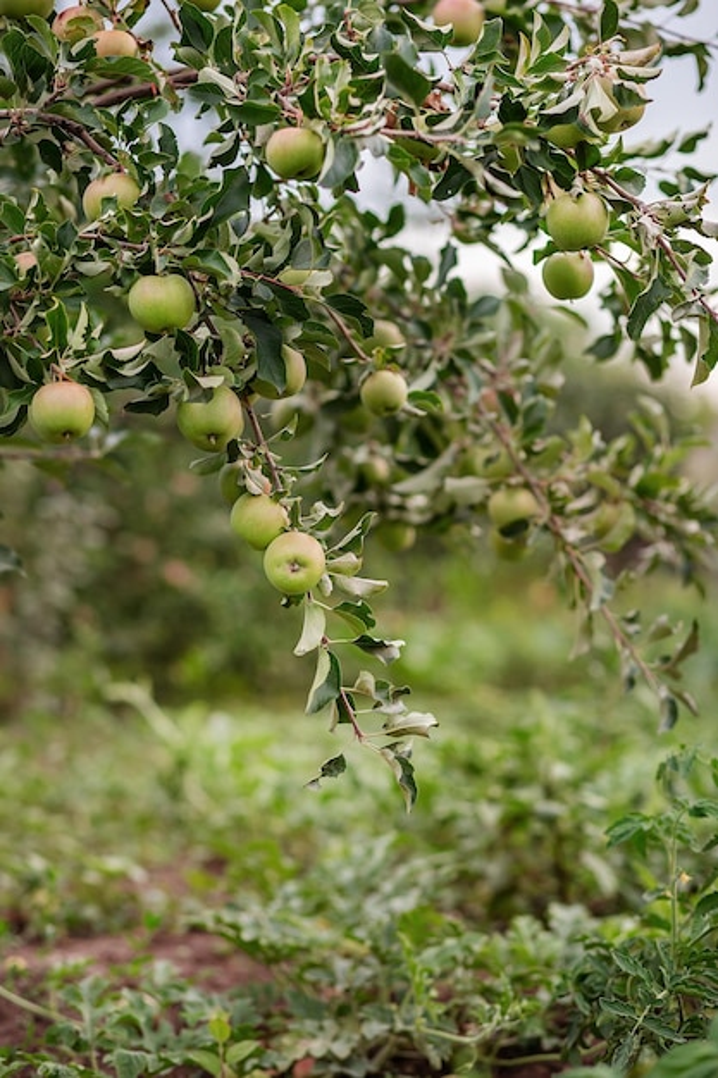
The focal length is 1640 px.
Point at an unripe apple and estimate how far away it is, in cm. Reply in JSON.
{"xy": [162, 302], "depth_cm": 145.8}
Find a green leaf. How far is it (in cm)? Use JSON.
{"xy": [267, 348], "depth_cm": 151.2}
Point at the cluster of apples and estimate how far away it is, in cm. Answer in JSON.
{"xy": [574, 241], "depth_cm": 145.9}
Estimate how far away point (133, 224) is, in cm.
147.0
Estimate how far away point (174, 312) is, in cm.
146.4
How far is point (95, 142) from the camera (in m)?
1.574
